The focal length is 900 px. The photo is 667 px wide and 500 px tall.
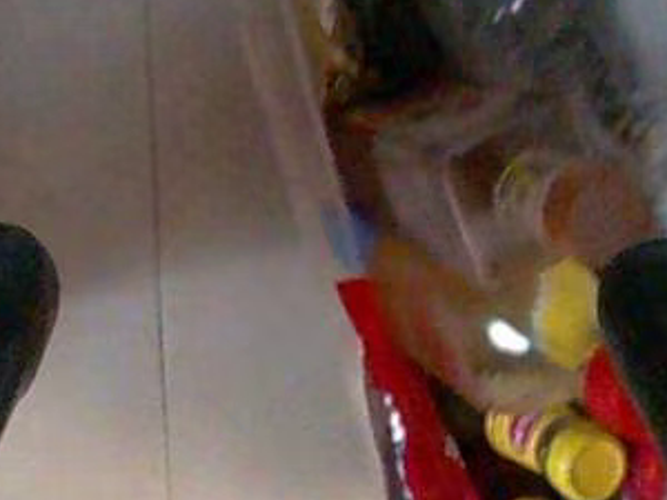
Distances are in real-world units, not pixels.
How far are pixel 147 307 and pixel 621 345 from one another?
0.63 meters

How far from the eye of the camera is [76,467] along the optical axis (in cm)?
72.6

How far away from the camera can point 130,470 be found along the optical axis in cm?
74.3

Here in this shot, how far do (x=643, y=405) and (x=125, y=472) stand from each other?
0.70 metres

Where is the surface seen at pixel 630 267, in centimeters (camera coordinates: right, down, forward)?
(3.2, 0.2, 10.2)

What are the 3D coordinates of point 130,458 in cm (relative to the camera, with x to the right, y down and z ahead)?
(-16.7, 17.0, 74.0)

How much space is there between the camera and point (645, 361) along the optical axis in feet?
0.31

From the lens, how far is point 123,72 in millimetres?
655

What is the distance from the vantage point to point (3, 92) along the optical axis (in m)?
0.63

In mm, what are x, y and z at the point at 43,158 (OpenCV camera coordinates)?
(-215, -67, 649)

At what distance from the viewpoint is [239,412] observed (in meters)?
0.76

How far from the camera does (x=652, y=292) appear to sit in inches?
3.81

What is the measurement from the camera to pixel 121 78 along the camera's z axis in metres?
0.66

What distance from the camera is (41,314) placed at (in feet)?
0.32
